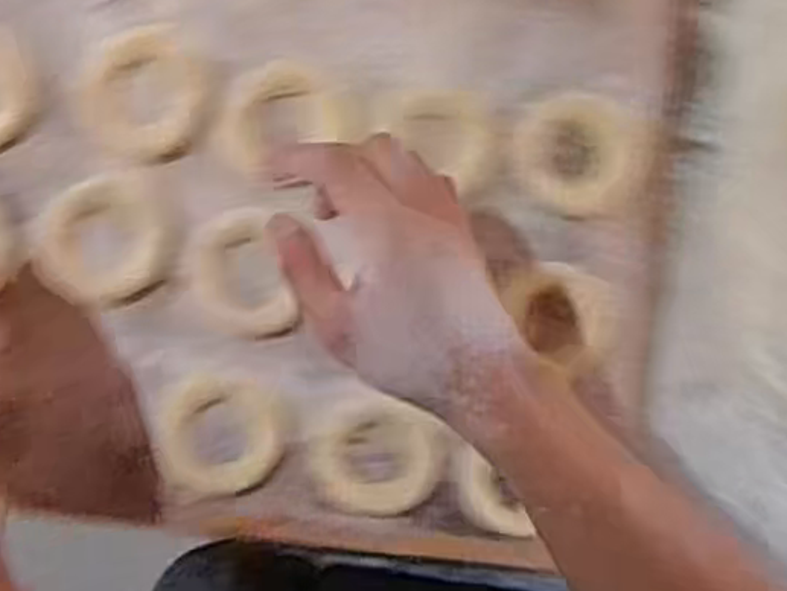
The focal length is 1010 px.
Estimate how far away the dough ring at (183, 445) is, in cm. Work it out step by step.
Opposite edges: (157, 435), (283, 435)
Physical size ≈ 6.7 cm
Apparent size = 283 - 157 = 126 px
Distance from the camera = focal length × physical size / apparent size = 1010 × 6.7 / 126 = 53.7 cm
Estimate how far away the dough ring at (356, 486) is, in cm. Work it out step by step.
Opposite edges: (308, 456), (444, 456)
Physical size ≈ 7.3 cm
Apparent size = 444 - 308 = 136 px
Distance from the camera = focal length × physical size / apparent size = 1010 × 7.3 / 136 = 54.2 cm
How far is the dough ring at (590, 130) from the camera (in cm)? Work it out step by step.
Opposite edges: (510, 152), (642, 152)
Physical size ≈ 7.2 cm
Apparent size = 642 - 510 = 132 px
Distance from the camera = focal length × physical size / apparent size = 1010 × 7.2 / 132 = 55.1 cm
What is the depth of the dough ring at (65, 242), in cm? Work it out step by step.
Opposite edges: (29, 232), (175, 232)
Physical size ≈ 7.6 cm
Apparent size = 175 - 29 = 146 px
Distance from the camera = focal length × physical size / apparent size = 1010 × 7.6 / 146 = 52.6 cm
